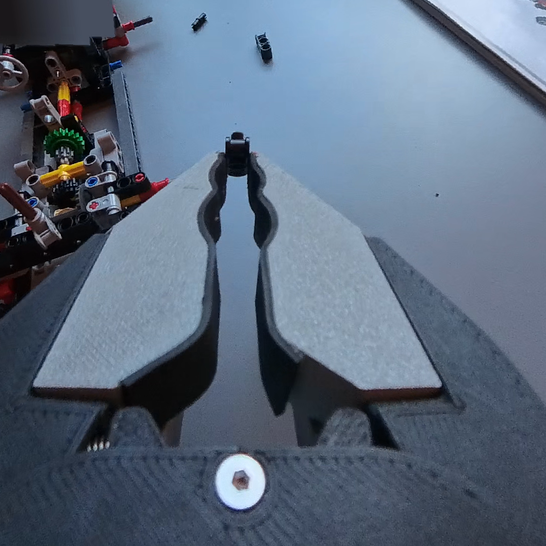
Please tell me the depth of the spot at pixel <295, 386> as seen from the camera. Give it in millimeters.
Looks like 76 millimeters.
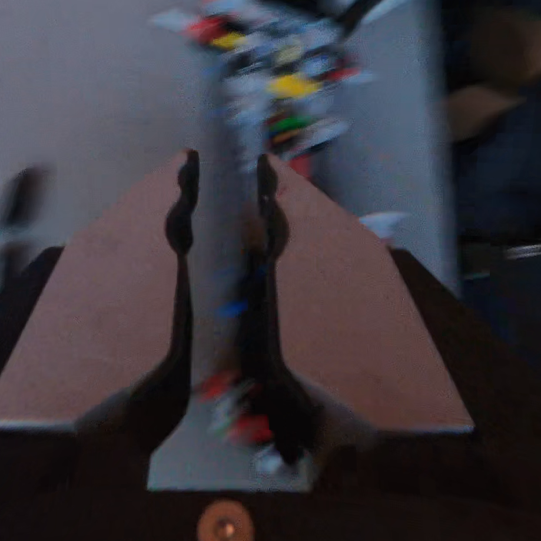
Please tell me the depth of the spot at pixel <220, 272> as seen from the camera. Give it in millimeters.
Looks like 228 millimeters.
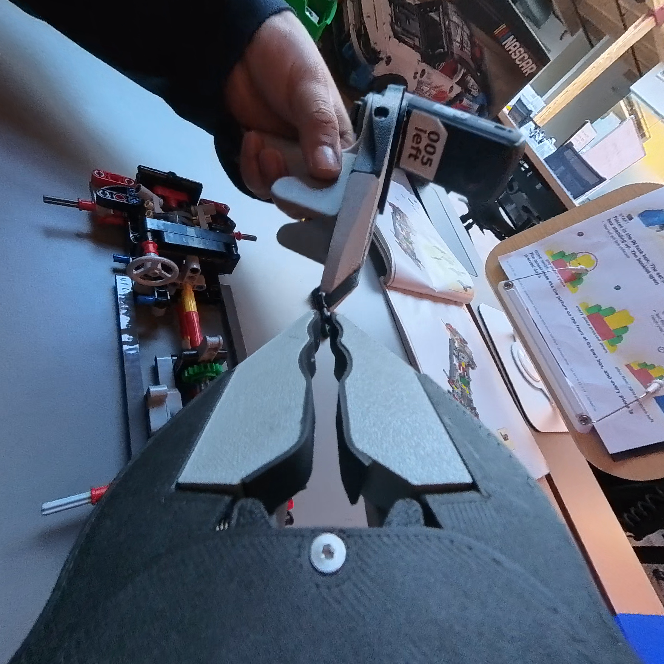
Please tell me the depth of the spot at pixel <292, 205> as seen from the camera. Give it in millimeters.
Looks like 166 millimeters.
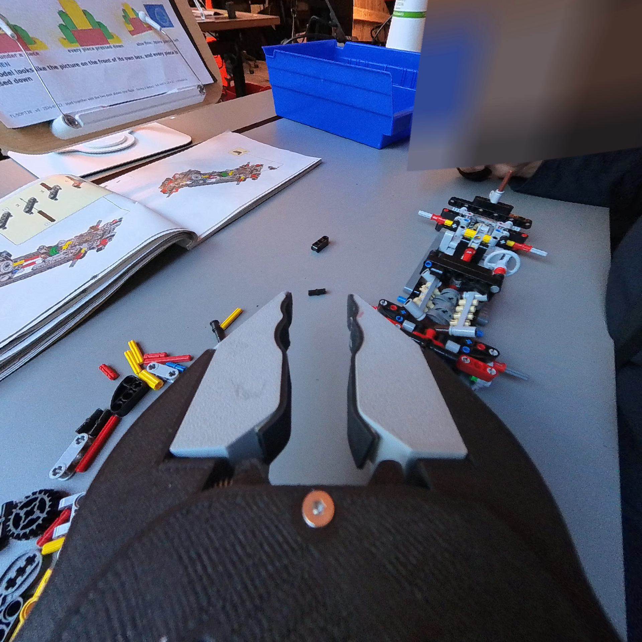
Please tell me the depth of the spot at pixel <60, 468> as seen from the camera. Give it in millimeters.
Looks like 148 millimeters.
